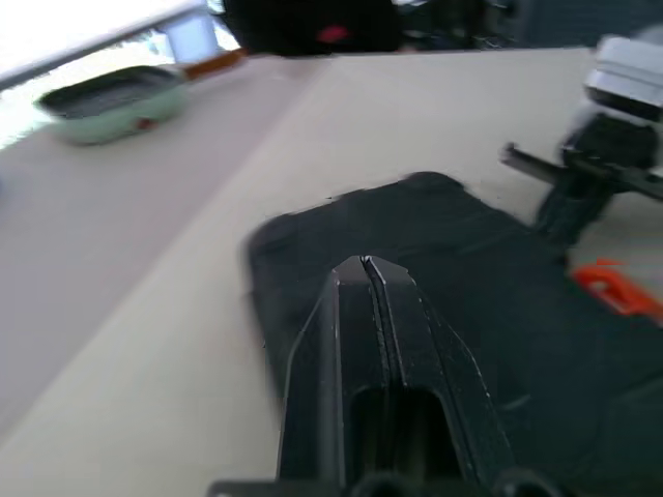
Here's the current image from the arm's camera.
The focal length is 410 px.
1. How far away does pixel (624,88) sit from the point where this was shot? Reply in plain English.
The z-distance from the camera to pixel (624,88) is 23.4 centimeters.
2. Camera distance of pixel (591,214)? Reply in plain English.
Looking through the camera, pixel (591,214) is about 24.8 centimeters away.
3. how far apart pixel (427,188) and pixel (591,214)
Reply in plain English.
The actual distance between pixel (427,188) and pixel (591,214) is close to 10.0 centimeters.
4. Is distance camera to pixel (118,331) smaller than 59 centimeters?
yes
